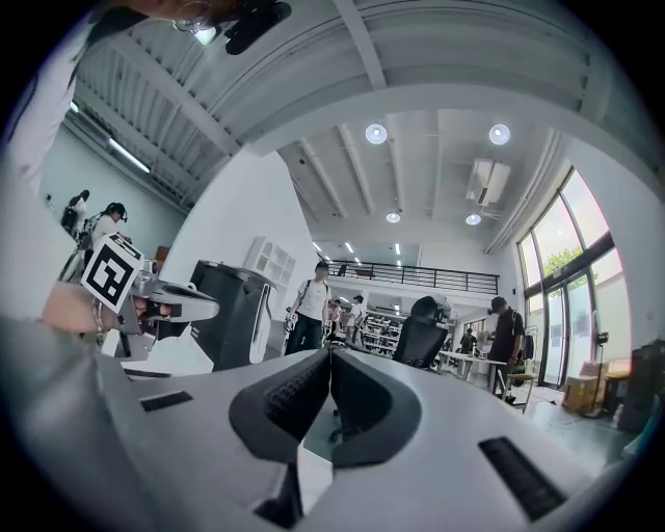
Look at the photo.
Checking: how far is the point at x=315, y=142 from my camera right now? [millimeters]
4306 mm
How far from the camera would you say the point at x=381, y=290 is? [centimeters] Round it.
575 cm
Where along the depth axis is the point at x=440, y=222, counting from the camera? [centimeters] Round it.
568 cm
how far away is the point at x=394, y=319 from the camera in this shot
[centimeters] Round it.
558 cm
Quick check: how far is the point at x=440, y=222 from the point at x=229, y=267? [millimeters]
7278 mm
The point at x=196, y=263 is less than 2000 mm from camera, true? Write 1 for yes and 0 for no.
1
